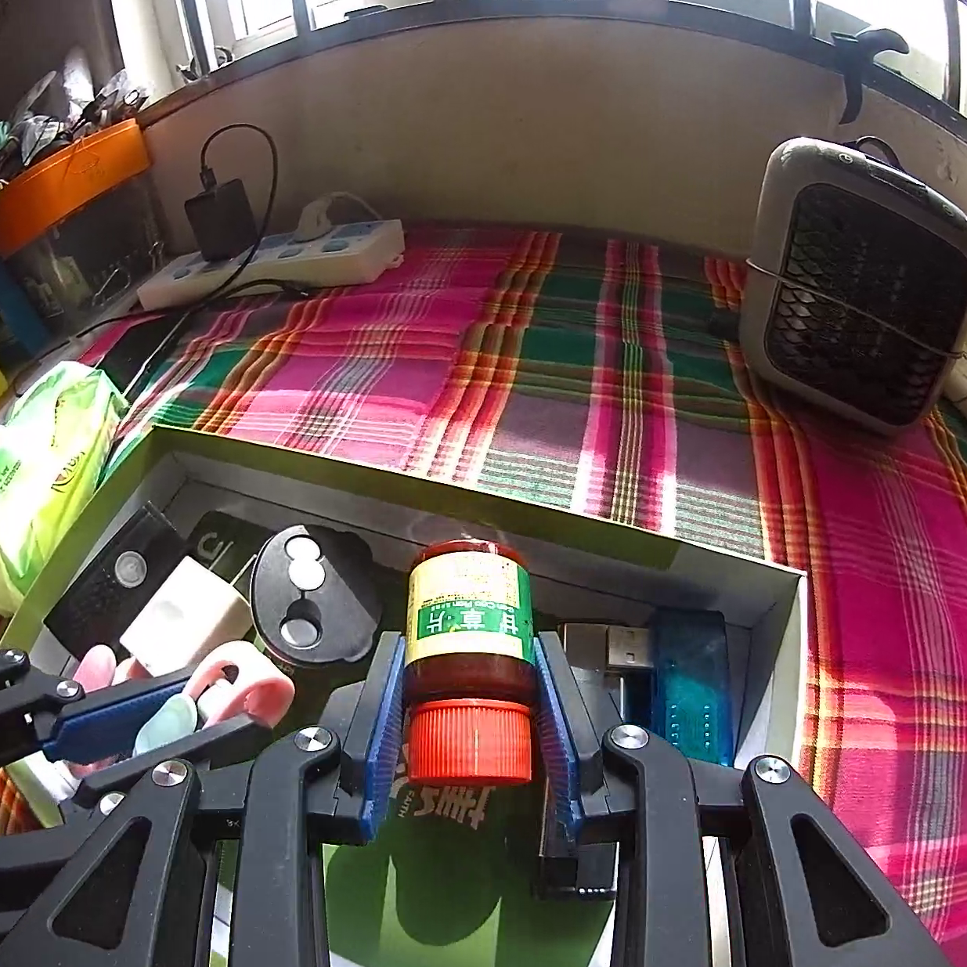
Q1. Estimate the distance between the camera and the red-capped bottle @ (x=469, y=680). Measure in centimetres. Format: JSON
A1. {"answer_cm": 9.6}

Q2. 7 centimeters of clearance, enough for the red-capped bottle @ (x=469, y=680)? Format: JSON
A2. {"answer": true}

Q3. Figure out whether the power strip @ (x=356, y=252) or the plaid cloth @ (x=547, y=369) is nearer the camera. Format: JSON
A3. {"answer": "plaid cloth"}

